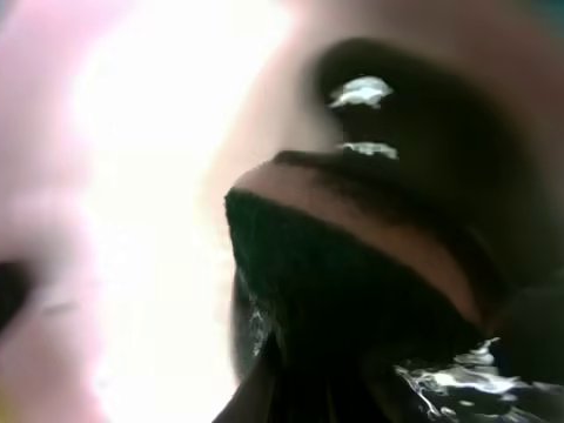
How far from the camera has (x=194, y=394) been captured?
0.13 meters

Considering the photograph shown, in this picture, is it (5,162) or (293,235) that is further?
(5,162)

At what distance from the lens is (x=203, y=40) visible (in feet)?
0.29

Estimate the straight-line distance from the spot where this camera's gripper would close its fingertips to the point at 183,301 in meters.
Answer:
0.04

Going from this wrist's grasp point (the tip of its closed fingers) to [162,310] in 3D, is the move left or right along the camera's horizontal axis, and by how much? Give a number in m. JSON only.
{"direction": "left", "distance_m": 0.041}

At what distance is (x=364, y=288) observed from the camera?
7.5 centimetres

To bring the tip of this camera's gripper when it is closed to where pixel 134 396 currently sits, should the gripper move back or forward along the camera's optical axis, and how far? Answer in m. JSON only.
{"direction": "forward", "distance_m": 0.040}

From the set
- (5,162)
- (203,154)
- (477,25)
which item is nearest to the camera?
(477,25)

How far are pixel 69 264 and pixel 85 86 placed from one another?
0.06 metres

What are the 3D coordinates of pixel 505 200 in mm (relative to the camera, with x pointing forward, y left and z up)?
(77, -47, 2)

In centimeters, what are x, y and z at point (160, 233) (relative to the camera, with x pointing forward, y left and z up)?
(11.0, 3.4, -0.6)

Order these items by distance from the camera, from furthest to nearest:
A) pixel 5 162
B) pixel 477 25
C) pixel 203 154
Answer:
pixel 5 162 > pixel 203 154 > pixel 477 25

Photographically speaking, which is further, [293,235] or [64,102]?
[64,102]

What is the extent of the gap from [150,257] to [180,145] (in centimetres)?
3.6

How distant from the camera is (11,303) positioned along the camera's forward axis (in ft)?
0.41

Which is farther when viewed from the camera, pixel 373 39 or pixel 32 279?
pixel 32 279

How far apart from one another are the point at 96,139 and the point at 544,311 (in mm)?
120

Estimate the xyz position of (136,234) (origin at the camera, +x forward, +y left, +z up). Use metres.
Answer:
(0.112, 0.042, -0.007)

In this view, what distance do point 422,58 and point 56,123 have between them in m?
0.10

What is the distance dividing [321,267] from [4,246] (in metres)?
0.12

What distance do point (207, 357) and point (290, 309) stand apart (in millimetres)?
56

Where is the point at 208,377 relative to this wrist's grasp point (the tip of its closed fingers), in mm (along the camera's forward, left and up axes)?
(27, 28, -18)

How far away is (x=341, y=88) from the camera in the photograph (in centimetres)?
8.2

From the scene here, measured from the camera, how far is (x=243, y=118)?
0.09 meters

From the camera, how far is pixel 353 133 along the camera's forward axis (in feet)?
0.28

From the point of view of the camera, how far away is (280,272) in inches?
3.01

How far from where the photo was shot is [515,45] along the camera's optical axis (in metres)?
0.07
